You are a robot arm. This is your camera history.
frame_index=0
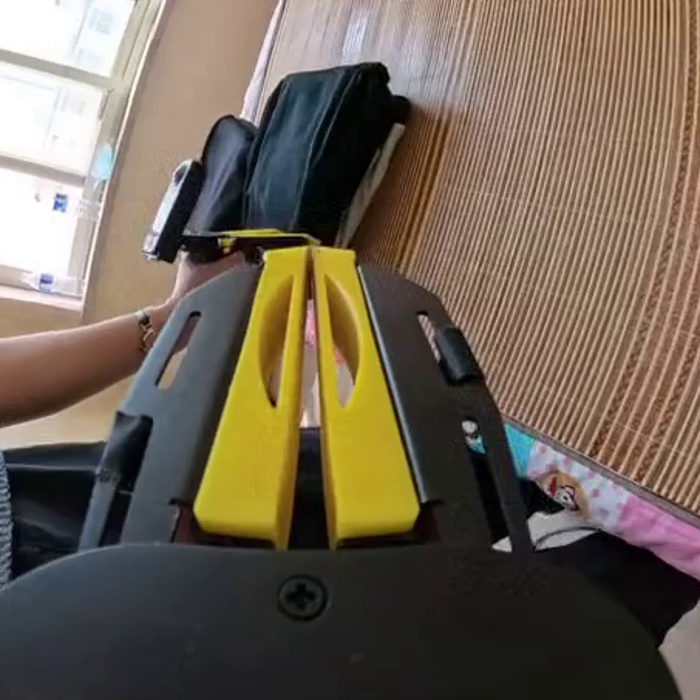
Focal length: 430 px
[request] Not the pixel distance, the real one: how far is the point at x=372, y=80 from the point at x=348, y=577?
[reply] Around 59 centimetres
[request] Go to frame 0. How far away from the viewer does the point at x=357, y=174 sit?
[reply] Around 56 centimetres
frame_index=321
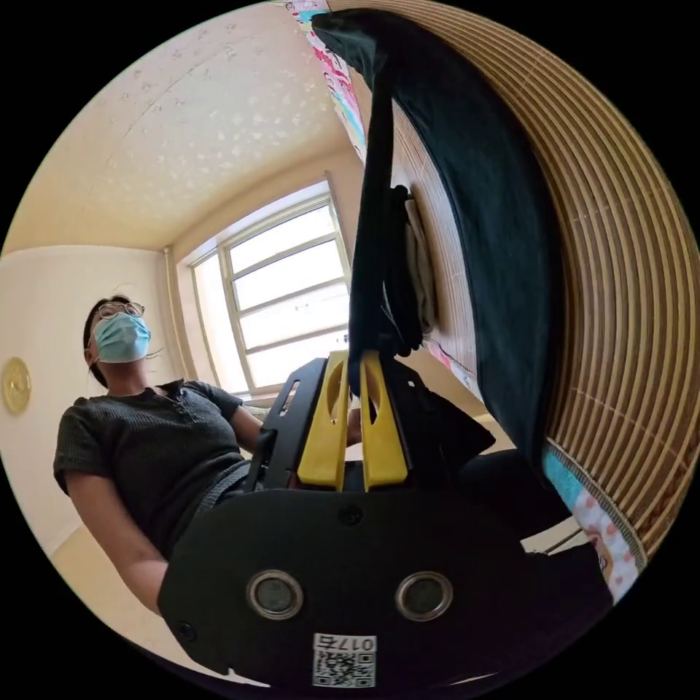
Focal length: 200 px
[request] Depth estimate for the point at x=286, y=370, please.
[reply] Around 207 centimetres
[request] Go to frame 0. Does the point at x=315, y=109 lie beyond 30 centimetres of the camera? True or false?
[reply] True
